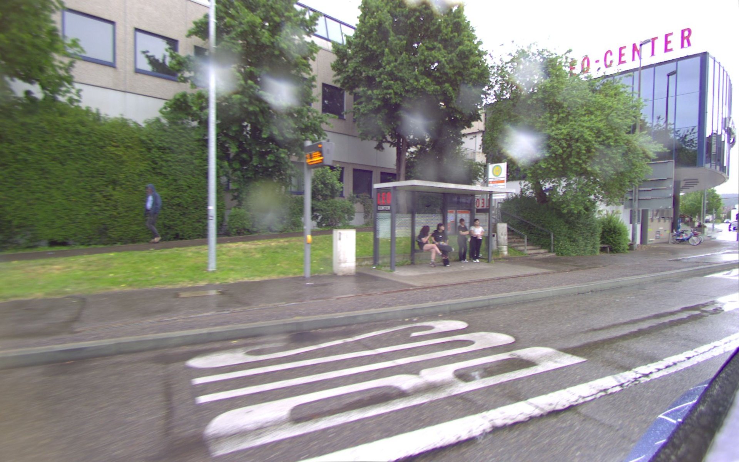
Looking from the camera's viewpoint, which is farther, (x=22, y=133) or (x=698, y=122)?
(x=698, y=122)

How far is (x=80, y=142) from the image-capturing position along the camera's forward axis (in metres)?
11.5

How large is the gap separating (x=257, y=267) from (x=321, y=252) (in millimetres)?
2434

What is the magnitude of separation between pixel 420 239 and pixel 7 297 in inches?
383

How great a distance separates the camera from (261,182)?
16048 mm

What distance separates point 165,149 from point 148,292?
738cm

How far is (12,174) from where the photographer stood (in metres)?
10.6

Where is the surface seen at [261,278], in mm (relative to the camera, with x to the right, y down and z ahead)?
(-2460, 1180, 9089)

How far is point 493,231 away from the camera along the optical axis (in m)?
13.5

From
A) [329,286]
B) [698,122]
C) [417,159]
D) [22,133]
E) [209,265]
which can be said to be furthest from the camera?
[698,122]

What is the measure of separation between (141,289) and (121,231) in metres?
5.84

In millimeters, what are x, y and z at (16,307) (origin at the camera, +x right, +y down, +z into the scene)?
(-5408, 1214, 5939)

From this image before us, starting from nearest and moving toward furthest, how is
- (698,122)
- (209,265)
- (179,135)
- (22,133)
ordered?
(209,265)
(22,133)
(179,135)
(698,122)

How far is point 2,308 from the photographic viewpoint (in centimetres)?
594

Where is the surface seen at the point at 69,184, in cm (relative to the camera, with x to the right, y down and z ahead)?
(-869, -119, 1126)

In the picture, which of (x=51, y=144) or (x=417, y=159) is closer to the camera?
(x=51, y=144)

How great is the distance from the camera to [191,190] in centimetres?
1354

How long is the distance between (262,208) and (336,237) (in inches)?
249

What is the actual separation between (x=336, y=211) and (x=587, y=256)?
1110cm

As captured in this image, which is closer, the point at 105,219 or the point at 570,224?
the point at 105,219

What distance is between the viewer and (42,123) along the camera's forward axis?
1096cm

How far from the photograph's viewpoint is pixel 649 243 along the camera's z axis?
25265 millimetres

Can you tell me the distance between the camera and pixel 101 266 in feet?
28.5
